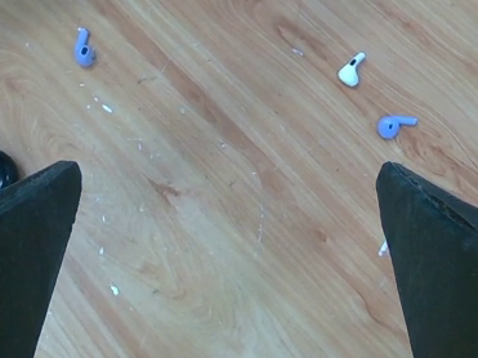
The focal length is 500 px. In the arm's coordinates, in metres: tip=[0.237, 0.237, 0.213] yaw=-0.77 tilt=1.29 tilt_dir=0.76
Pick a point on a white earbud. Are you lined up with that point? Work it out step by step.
White earbud: at (348, 74)
Going straight down, the gripper lands at: (201, 262)
Offset right in the picture ~ 0.108 m
Offset up in the picture ~ 0.139 m
Picture right, in the arm's axes = (cos(yaw), sin(yaw)) = (cos(-0.77), sin(-0.77)) = (0.718, -0.696)
Picture up, in the arm's axes = (-sin(yaw), cos(yaw)) = (0.696, 0.718)
Move = offset right * picture right + offset up * picture up = 0.108 * (0.718, -0.696) + 0.139 * (0.696, 0.718) = (0.174, 0.025) m
Goal = tip + move = (0.237, 0.237) + (0.174, 0.025) = (0.411, 0.262) m
Length of the move = sqrt(0.174**2 + 0.025**2) = 0.176 m
Lined up (within 0.02 m)? 0.176 >= 0.02, so no
